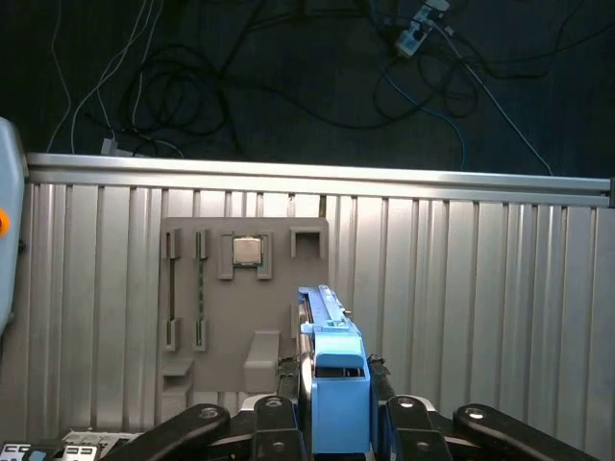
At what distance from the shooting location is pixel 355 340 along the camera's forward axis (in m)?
0.140

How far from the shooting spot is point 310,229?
45.1 cm

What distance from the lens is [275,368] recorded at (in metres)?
0.339

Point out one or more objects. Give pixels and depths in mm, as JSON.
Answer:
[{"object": "grey fixture plate", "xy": [241, 326], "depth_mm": 473}, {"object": "processor chip", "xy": [249, 253], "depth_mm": 460}, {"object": "disk", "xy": [336, 390], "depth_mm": 131}, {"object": "dark floor", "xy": [287, 76], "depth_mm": 1289}]

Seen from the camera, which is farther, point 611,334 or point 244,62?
point 244,62

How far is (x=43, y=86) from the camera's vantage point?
4.286 ft

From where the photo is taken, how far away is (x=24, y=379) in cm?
47.0

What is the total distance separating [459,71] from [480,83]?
3.33 inches

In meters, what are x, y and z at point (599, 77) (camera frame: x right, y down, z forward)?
(1.030, -0.557, 1.327)

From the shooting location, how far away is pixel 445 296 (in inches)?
19.25

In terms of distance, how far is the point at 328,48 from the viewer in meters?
1.286

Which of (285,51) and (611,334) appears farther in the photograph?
(285,51)

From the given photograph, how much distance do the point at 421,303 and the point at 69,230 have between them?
1.489 ft

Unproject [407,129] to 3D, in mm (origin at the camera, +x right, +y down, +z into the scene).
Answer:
(347, -366, 1307)

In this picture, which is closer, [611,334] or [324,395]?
[324,395]

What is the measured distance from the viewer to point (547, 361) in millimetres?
494

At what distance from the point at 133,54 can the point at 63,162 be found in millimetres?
1029

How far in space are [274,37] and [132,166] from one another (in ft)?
3.296
